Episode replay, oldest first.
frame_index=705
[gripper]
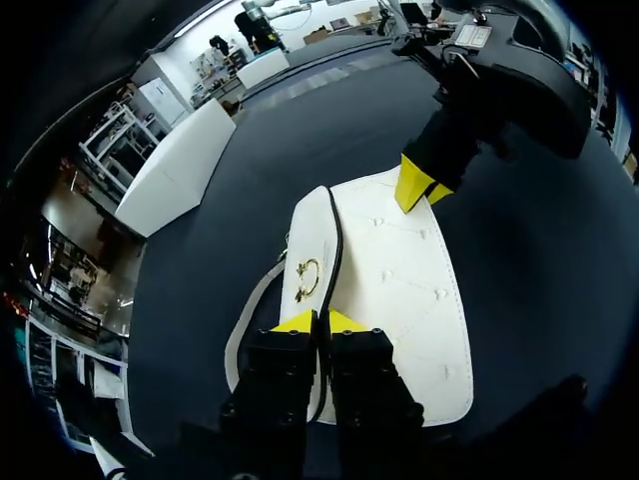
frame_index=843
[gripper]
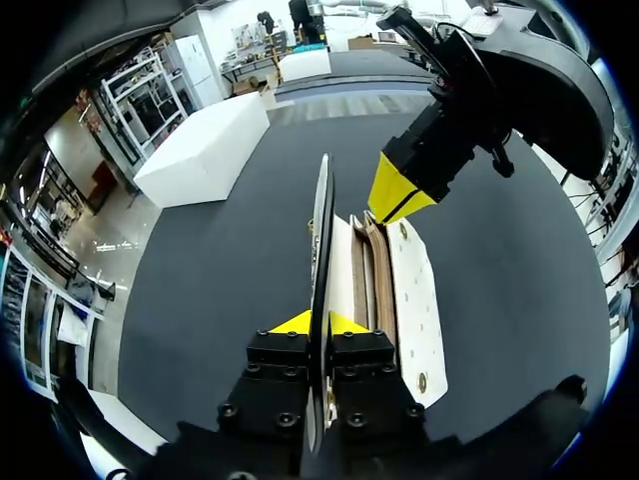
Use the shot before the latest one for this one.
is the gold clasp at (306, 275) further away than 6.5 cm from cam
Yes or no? yes
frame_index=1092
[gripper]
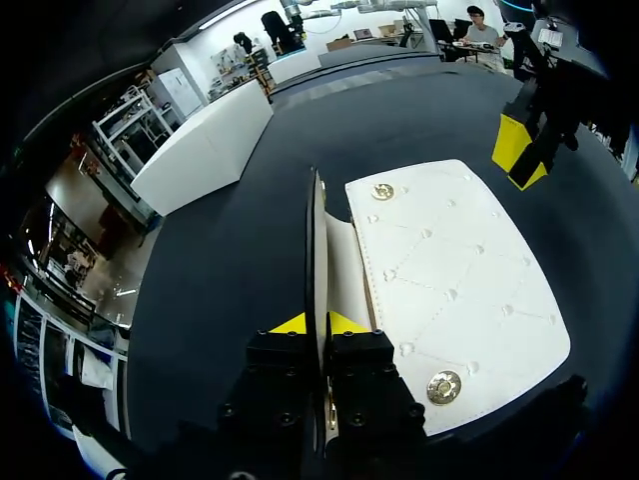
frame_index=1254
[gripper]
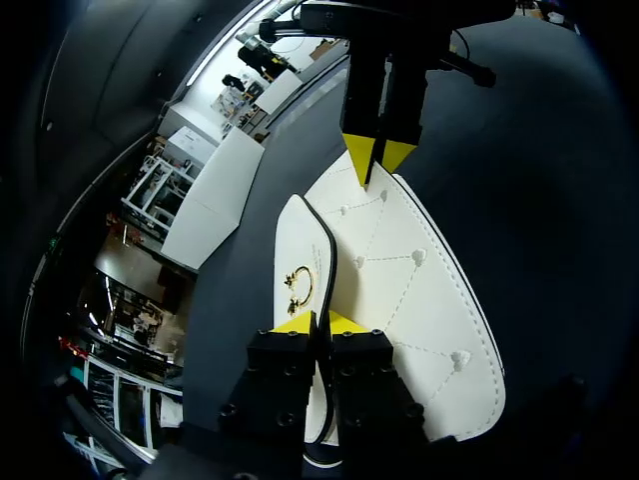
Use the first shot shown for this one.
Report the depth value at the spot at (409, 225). about 15.6 cm
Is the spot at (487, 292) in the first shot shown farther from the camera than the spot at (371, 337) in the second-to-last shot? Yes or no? yes
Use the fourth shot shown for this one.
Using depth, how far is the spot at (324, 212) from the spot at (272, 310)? about 14.7 cm
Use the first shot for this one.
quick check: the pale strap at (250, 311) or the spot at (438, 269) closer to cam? the spot at (438, 269)
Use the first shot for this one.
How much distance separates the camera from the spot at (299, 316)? about 11.0 cm
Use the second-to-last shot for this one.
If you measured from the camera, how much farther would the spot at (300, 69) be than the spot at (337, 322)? about 97.6 cm
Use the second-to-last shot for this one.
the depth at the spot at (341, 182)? about 29.4 cm
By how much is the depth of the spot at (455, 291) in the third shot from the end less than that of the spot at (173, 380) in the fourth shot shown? 116.2 cm
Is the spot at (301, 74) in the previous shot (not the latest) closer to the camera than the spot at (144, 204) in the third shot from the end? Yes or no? yes
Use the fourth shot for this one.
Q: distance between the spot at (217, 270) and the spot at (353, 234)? about 42.4 cm
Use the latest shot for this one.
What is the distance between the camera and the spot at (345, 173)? about 16.7 cm
